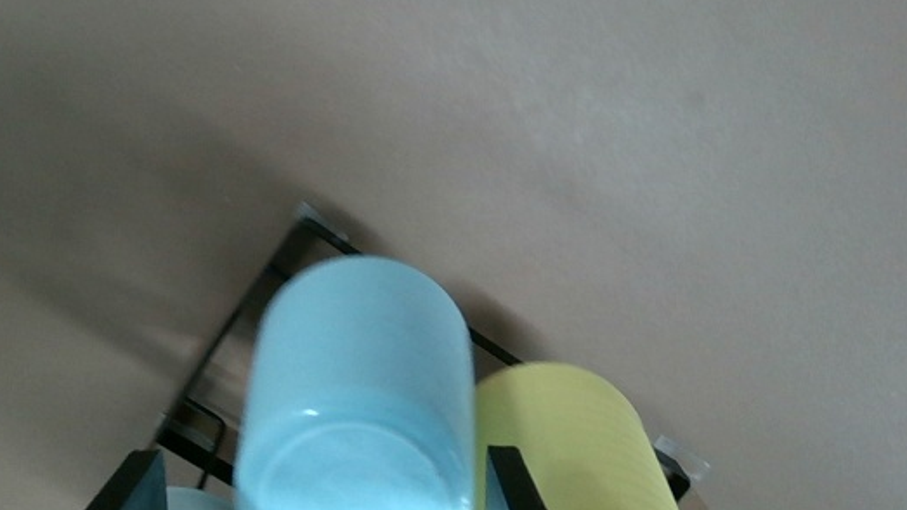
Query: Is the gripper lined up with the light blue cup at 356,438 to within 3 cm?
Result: Yes.
